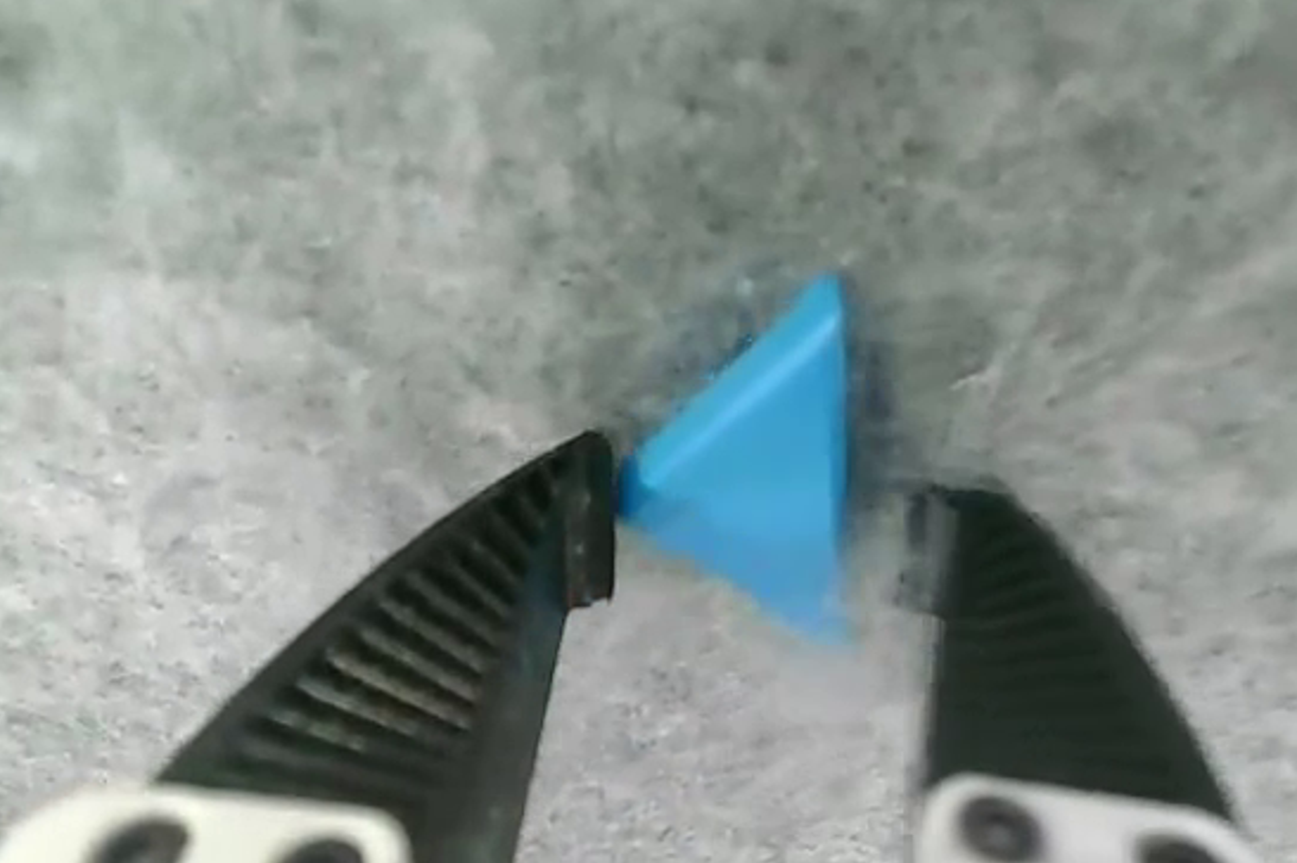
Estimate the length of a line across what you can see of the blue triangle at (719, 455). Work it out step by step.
True span ≈ 2.2 cm
Edge pixels: (635, 453), (850, 459)
Span in the image = √((850 - 635)² + (459 - 453)²) = 215 px
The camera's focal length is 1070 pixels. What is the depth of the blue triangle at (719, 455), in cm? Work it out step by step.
Depth = focal length × true span / span in the image = 1070 × 2.2 / 215 = 10.9 cm
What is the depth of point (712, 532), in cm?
11.0
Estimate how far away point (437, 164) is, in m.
0.100
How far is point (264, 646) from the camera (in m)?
0.149
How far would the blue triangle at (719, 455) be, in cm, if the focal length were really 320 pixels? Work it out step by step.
Depth = focal length × true span / span in the image = 320 × 2.2 / 215 = 3.3 cm
